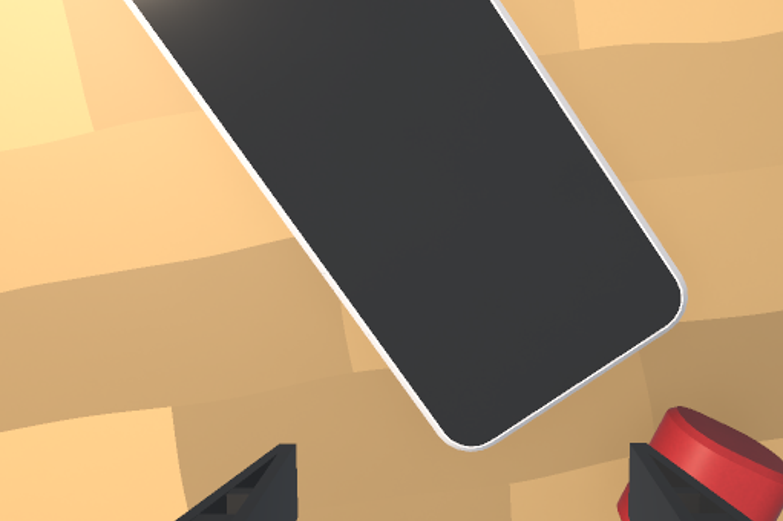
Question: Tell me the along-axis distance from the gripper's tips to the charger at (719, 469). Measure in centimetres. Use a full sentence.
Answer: Moving straight along its axis, the tool tip reaches the level of the charger at (719, 469) after 2.2 cm.

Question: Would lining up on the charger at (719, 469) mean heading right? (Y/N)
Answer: Y.

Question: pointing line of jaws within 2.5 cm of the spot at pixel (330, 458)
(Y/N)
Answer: N.

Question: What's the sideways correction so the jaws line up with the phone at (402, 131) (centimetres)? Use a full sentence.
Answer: I need to move sideways to line up with the phone at (402, 131), and the move is 1.4 cm to the left.

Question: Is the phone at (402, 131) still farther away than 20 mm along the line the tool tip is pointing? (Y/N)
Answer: Y.

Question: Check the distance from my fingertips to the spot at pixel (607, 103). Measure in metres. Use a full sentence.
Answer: The gap between the jaw tips and the spot at pixel (607, 103) is about 0.092 m.

